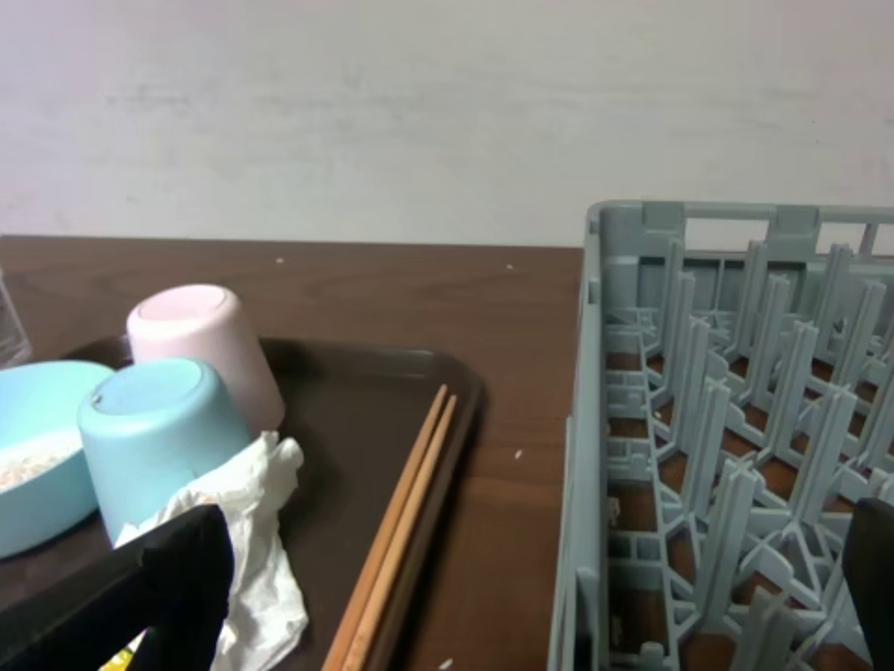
Always grabbing the rightmost remaining item in view, which of the rice or the light-blue cup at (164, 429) gets picked second? Answer: the rice
If the light-blue cup and the rice traded places, would the rice then be on the right or left of the light-blue cup in the photo? Answer: right
